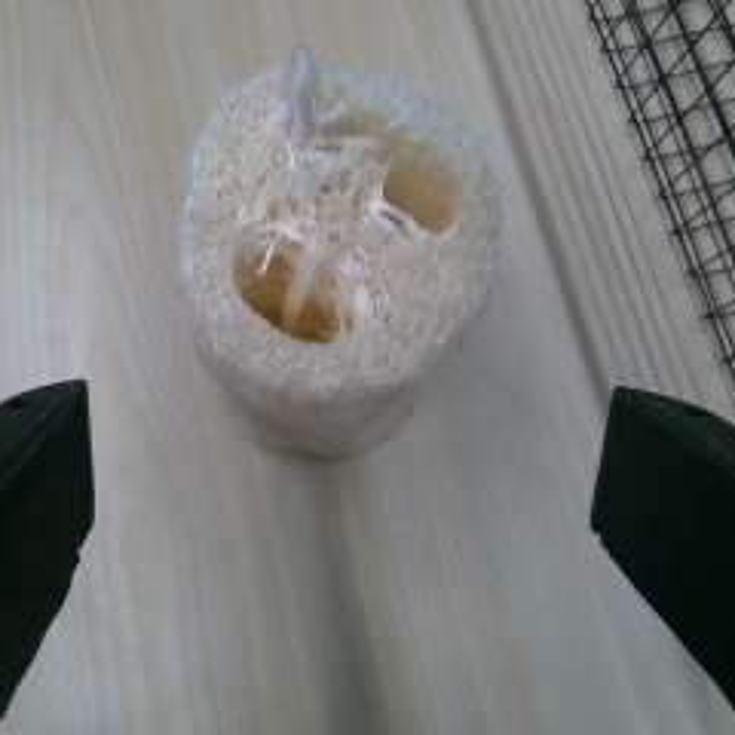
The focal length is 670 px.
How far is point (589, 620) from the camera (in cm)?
17.7
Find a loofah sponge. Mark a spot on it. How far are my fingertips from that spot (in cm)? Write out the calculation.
Where the fingertips would meet: at (330, 406), depth ≈ 11.2 cm
Loofah sponge: at (338, 222), depth ≈ 11.8 cm
Forward = object depth - fingertip depth = 11.8 - 11.2 = 0.6 cm
Right of the fingertips ≈ 0.2 cm
Down from the fingertips ≈ -3.2 cm
Distance = √(forward² + right² + down²) = √(0.6² + 0.2² + (-3.2)²) = 3.3 cm
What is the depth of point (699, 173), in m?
0.206
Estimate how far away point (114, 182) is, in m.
0.210
